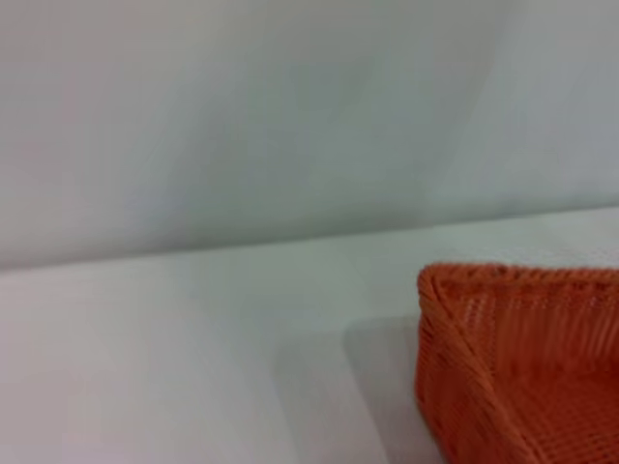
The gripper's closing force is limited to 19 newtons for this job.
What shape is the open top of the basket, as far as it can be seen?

It looks roughly rectangular with a rounded corner.

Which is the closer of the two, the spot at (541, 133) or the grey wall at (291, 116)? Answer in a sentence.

The nearer to the camera, of the spot at (541, 133) and the grey wall at (291, 116), is the grey wall at (291, 116).

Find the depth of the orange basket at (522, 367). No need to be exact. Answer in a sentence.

The orange basket at (522, 367) sits 0.41 metres from the camera.

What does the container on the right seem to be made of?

It seems to be made of a woven material, like wicker or woven plastic.

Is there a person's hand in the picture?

No, there isn't.

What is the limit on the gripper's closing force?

The gripper's closing force is limited to 19 newtons.

